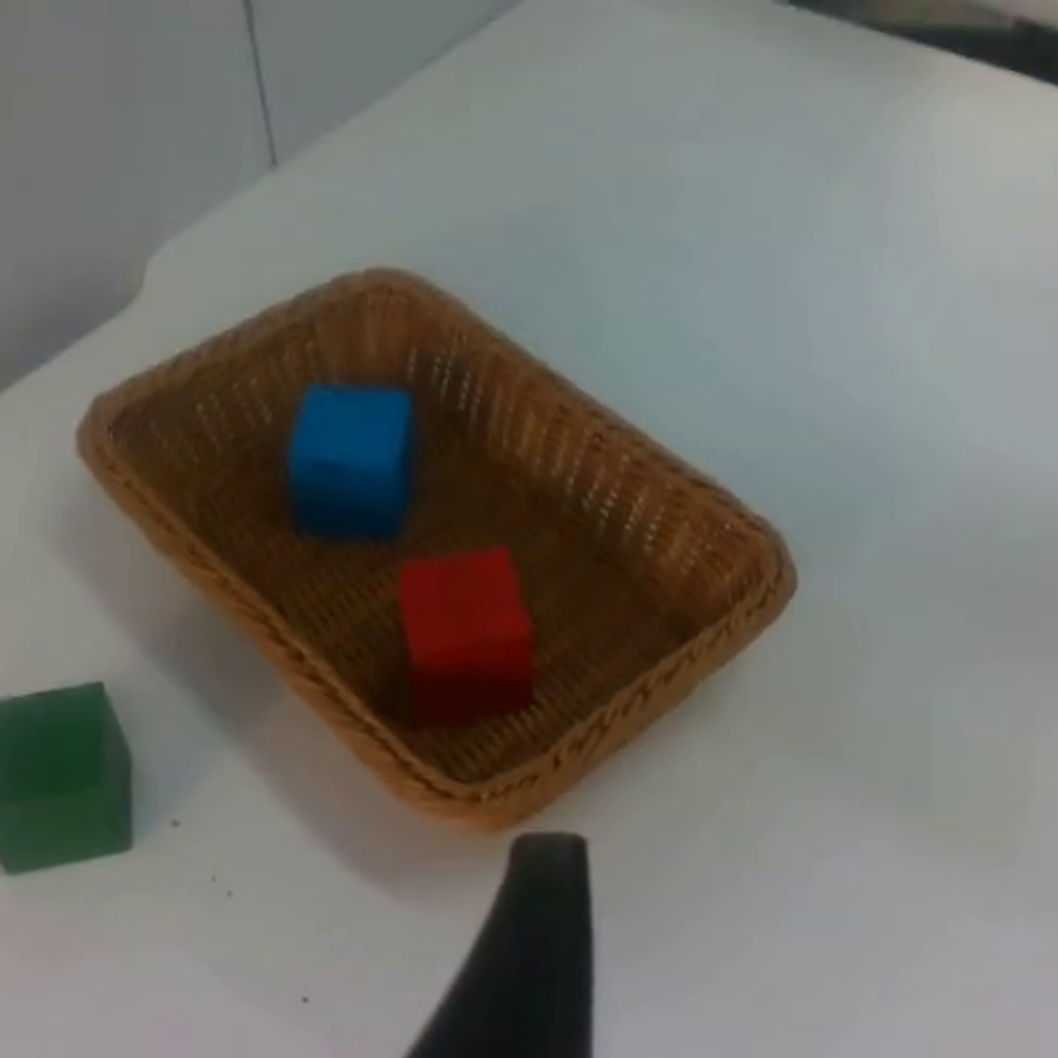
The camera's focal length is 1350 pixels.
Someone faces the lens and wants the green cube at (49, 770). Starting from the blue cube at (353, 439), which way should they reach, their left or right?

Right

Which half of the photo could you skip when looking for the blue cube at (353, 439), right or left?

Right

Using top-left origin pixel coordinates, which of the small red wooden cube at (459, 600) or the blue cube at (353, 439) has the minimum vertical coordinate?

The blue cube

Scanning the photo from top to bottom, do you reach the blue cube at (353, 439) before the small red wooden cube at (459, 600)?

Yes

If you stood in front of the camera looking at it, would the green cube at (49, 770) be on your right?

Yes

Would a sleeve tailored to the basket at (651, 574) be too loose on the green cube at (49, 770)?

Yes

